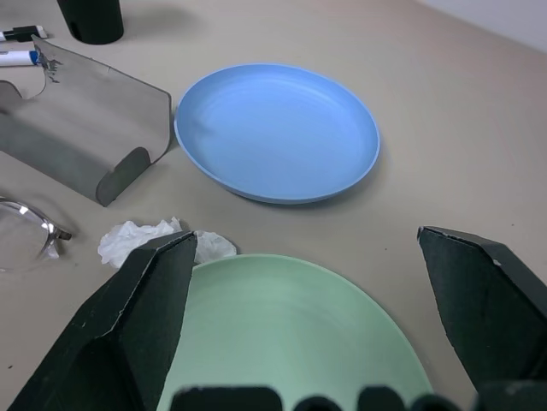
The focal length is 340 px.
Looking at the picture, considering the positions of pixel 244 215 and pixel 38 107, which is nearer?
pixel 244 215

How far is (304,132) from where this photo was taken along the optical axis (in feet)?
1.082

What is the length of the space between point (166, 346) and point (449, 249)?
0.075 m

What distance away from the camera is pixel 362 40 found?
478 mm

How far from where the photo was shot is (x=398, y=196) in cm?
29.2

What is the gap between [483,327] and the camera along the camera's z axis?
73 millimetres

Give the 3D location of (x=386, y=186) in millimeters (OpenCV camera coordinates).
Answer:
(103, -18, 297)

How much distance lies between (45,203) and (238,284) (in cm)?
15.7

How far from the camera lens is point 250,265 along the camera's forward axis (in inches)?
8.84

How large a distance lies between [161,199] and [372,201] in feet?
0.563

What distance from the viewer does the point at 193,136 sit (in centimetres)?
29.3

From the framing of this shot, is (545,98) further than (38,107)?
Yes

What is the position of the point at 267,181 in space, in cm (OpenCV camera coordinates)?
(-0.2, -2.1, 28.1)

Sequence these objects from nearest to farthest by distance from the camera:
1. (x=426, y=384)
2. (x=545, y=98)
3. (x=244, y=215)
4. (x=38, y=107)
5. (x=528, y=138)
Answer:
(x=426, y=384)
(x=244, y=215)
(x=38, y=107)
(x=528, y=138)
(x=545, y=98)

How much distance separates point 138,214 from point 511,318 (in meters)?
0.236

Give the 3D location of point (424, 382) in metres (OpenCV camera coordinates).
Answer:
(0.087, 0.099, 0.188)

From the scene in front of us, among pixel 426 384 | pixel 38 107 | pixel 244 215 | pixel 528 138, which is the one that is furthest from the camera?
pixel 528 138

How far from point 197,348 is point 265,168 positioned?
155 millimetres

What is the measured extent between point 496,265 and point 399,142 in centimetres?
29.4

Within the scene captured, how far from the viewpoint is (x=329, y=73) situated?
1.351 feet

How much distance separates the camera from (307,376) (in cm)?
19.7

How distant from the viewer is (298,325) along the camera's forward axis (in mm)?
213

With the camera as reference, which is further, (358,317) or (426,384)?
(358,317)
